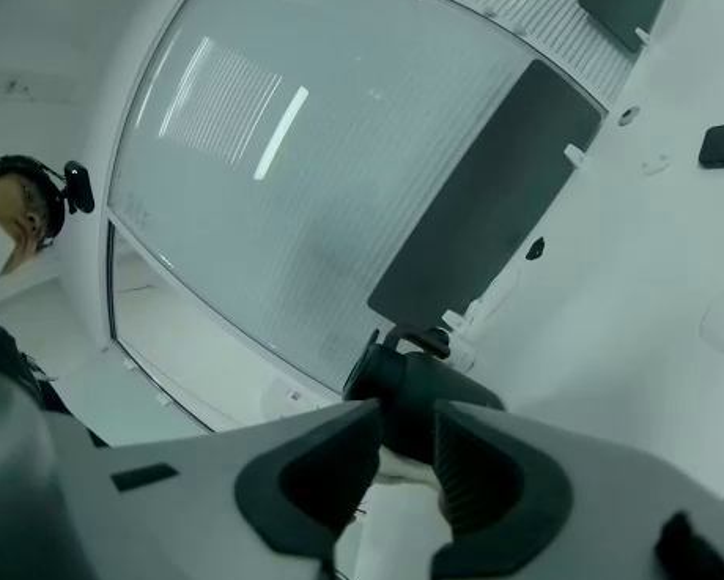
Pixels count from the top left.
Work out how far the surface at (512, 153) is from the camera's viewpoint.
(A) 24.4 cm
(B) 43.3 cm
B
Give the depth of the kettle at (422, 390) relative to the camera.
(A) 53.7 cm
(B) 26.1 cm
B
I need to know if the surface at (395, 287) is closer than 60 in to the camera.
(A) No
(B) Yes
B
